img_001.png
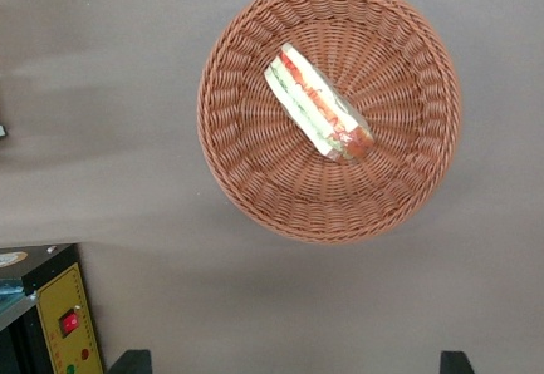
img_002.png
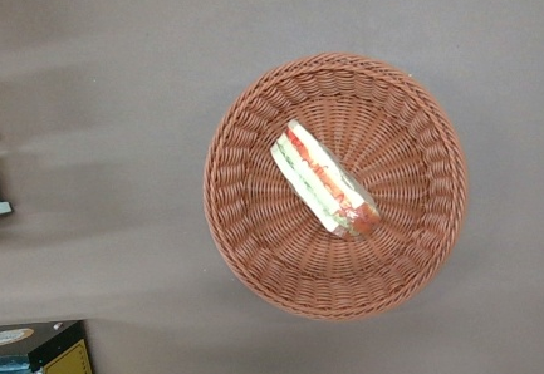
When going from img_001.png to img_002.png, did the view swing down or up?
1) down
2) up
2)

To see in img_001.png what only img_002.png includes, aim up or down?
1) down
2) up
2)

